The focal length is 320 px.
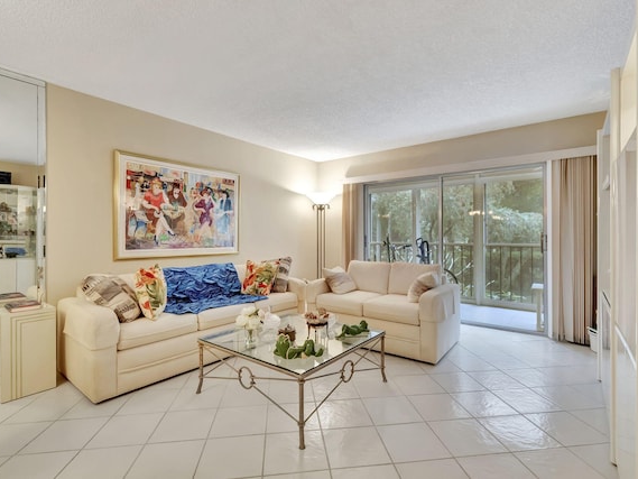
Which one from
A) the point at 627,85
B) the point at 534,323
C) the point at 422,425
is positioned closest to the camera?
the point at 627,85

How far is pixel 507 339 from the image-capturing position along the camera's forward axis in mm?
3517

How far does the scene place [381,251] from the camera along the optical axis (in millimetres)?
4983

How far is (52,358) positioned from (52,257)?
0.81 meters

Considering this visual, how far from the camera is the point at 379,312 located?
3136 mm

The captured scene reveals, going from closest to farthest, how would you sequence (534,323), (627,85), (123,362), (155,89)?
(627,85) → (123,362) → (155,89) → (534,323)

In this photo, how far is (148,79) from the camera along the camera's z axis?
2.55m

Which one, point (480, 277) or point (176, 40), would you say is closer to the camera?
point (176, 40)

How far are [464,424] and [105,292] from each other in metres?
2.72

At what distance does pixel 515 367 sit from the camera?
2.77 m

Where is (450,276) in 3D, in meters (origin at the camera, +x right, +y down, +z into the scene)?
(1.90, 0.54, 4.53)

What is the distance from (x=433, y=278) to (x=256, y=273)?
77.0 inches

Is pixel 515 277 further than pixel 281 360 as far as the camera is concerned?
Yes

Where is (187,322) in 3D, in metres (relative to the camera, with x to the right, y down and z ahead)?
(-1.10, 0.70, 2.68)

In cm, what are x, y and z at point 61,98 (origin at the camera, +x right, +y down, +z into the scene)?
(-216, -118, 268)

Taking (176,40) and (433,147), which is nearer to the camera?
(176,40)

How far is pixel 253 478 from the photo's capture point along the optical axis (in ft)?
4.96

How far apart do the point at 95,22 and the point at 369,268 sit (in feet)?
10.9

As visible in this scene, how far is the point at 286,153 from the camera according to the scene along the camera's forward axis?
4763 millimetres

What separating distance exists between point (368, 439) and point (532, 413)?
1.14 meters

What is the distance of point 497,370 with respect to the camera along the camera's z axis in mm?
2700

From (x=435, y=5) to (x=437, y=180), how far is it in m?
2.87

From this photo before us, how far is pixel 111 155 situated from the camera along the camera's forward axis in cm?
300
